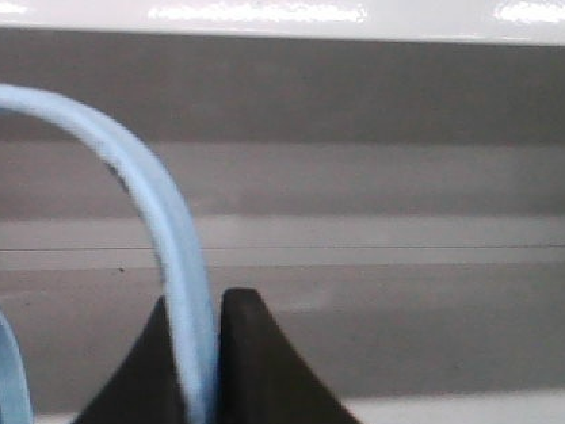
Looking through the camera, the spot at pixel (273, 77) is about 60.3 centimeters away.
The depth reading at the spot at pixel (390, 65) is 62.4 centimeters.
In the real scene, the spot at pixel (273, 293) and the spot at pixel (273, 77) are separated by 19.5 centimeters, point to point.
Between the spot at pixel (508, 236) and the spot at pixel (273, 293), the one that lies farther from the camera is the spot at pixel (508, 236).
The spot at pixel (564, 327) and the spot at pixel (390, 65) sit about 27.7 centimeters from each other.
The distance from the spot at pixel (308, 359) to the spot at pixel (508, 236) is 31.5 centimeters.
